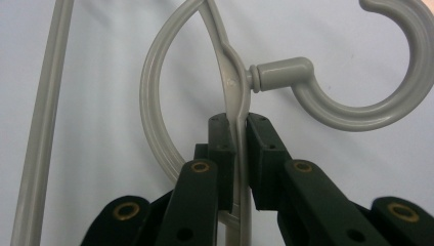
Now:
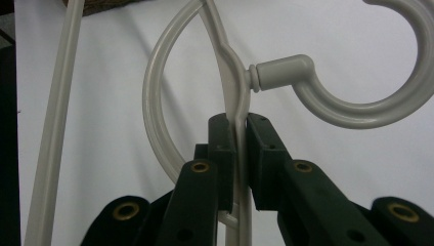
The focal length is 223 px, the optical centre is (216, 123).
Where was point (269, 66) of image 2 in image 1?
moved
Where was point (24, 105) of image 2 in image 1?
out of view
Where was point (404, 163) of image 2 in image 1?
[294, 123]
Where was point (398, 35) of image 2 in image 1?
out of view
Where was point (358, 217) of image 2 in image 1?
on the gripper
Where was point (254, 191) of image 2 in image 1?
on the gripper
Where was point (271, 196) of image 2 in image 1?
on the gripper
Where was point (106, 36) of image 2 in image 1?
out of view
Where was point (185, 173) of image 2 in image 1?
on the gripper
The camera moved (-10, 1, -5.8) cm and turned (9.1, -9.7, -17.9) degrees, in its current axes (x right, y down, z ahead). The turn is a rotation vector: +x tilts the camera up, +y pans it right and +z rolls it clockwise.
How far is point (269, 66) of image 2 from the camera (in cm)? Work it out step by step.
In image 1: it moved, so can't triangulate
Depth: about 9.1 cm
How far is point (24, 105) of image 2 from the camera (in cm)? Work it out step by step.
In image 1: out of view, so can't triangulate
Depth: about 23.2 cm
